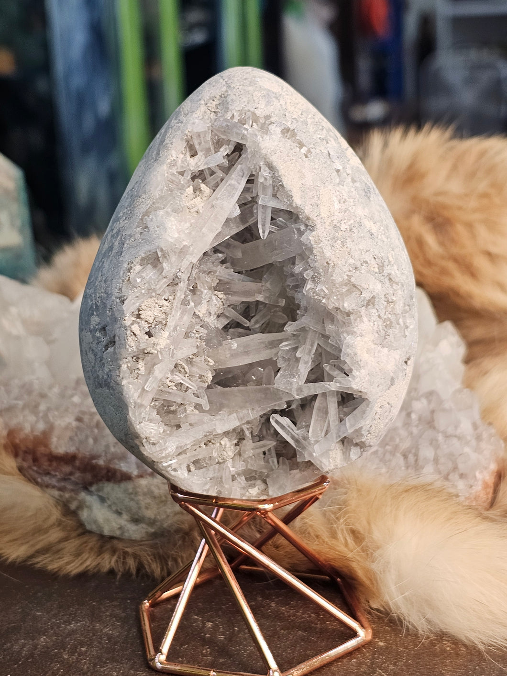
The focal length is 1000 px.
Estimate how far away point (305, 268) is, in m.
0.297
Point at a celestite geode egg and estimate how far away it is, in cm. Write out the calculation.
Location: (248, 297)
Edges: (245, 497), (255, 71)
Apparent size = sqrt((255 - 245)^2 + (497 - 71)^2) = 426 px
Actual size ≈ 12.8 cm
Distance = focal length * actual size / apparent size = 1000 * 12.8 / 426 = 30.0 cm
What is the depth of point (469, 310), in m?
0.452
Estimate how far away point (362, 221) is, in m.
0.299
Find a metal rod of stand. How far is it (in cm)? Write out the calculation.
Location: (240, 600)
Edges: (199, 521), (276, 675)
Apparent size = sqrt((276 - 199)^2 + (675 - 521)^2) = 172 px
Actual size ≈ 5.5 cm
Distance = focal length * actual size / apparent size = 1000 * 5.5 / 172 = 32.0 cm
